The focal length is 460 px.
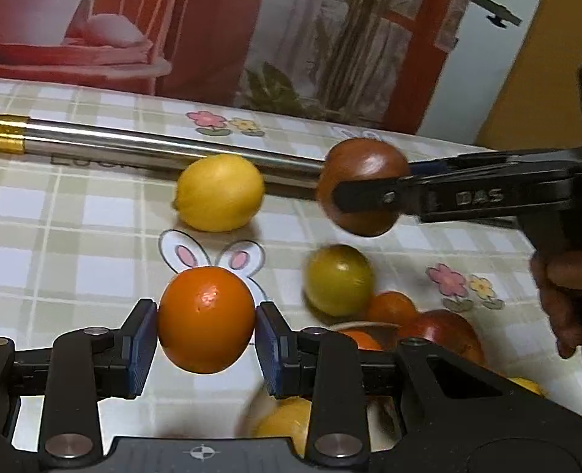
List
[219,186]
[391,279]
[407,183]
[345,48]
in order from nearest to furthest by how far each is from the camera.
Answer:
[407,183], [219,186], [391,279], [345,48]

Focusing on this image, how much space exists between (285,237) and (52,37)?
17.85 inches

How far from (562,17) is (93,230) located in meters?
0.720

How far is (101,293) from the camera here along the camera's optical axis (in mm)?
246

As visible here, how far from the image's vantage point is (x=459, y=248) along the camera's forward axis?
0.422 m

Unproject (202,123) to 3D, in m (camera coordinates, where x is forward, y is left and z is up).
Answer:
(0.441, 0.088, 0.114)

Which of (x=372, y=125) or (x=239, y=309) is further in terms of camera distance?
(x=372, y=125)

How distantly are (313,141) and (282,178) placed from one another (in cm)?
12.9

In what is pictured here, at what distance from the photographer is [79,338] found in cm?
9.2

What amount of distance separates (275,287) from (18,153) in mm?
221

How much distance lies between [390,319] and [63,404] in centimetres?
23.4

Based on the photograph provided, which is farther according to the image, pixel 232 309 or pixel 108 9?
pixel 108 9

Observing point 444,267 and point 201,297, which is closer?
point 201,297

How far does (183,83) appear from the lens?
0.654m

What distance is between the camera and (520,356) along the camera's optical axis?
1.091ft

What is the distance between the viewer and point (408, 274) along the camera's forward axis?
0.366 m

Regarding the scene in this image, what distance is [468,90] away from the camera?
3.694 ft

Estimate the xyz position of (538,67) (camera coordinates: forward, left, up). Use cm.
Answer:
(62.3, -41.6, 25.6)

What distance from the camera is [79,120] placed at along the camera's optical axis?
371 mm

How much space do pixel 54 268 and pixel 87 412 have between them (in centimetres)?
20.7

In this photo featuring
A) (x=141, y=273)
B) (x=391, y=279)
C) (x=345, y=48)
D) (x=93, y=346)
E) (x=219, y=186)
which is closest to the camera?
(x=93, y=346)

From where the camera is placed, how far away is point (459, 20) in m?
0.735

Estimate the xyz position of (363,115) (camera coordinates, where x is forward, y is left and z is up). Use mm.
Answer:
(805, -137, 215)
